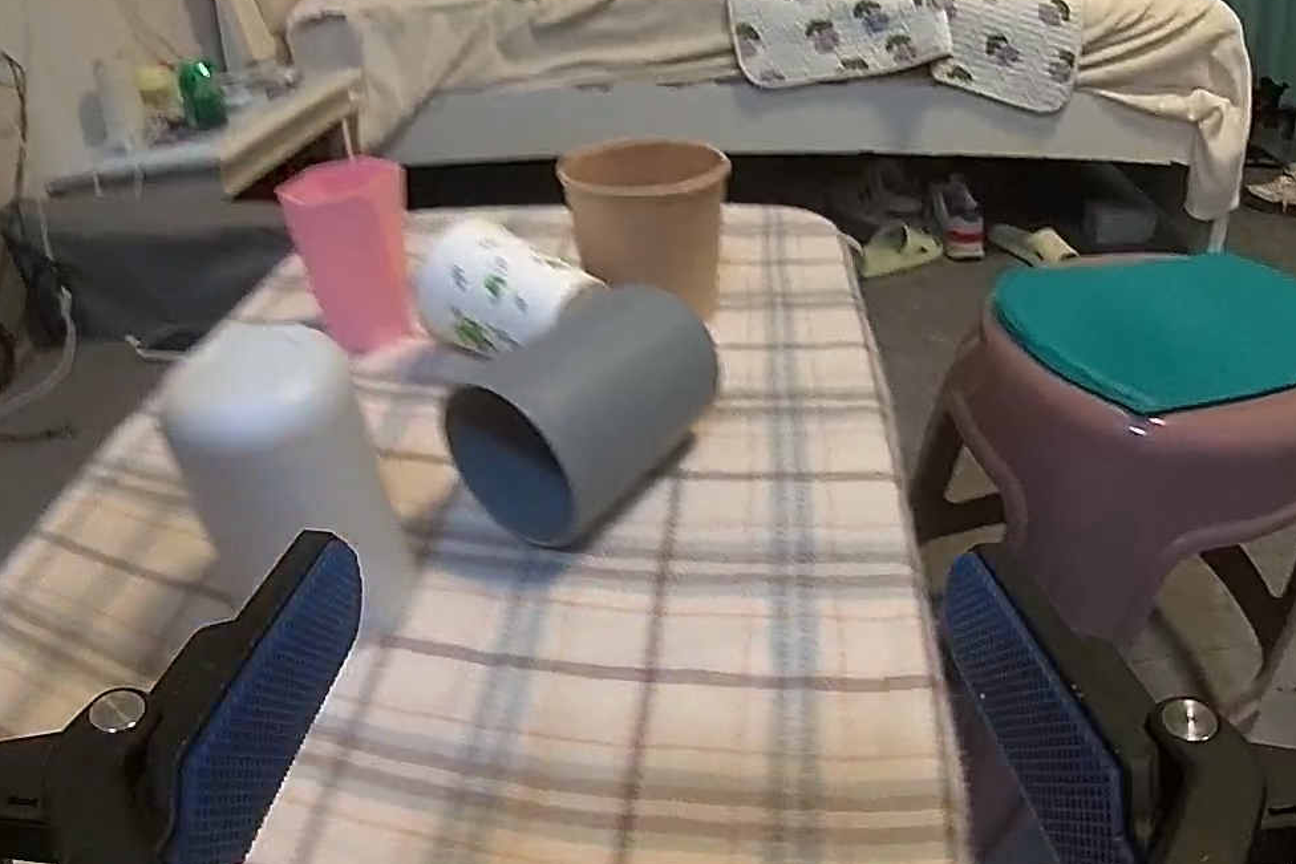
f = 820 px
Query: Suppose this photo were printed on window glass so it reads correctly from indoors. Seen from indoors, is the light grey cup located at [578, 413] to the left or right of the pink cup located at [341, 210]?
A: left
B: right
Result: B: right
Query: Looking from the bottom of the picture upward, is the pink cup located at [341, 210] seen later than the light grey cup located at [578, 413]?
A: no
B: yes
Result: B: yes
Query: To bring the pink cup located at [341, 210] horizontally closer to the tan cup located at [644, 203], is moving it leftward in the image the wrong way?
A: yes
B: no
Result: A: yes
